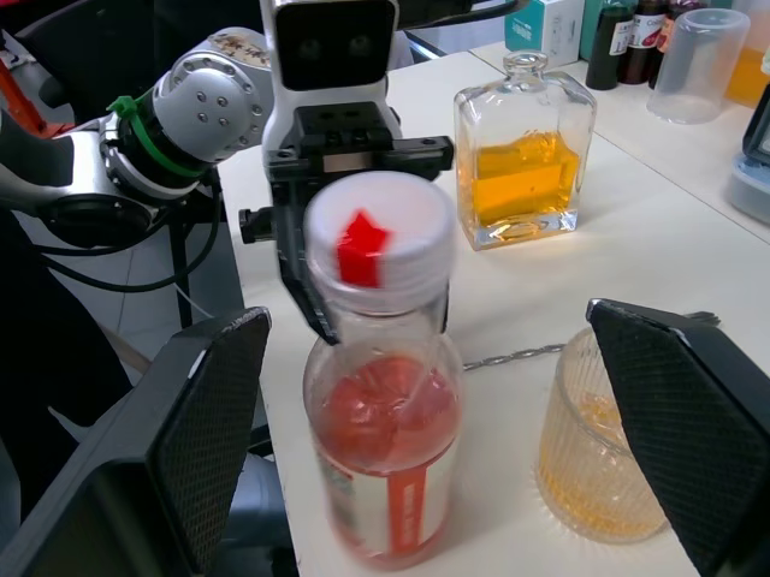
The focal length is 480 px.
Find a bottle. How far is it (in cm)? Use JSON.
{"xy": [383, 409], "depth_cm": 15.9}
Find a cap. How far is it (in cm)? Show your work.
Pixel: (378, 227)
Endpoints: (307, 242), (454, 242)
Size in pixels = 454 - 307 = 147 px
Actual size ≈ 3.4 cm
Depth = focal length · actual size / size in pixels = 480 · 3.4 / 147 = 11.1 cm
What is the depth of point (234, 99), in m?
0.250
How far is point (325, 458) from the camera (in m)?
0.174
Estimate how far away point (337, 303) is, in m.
0.117
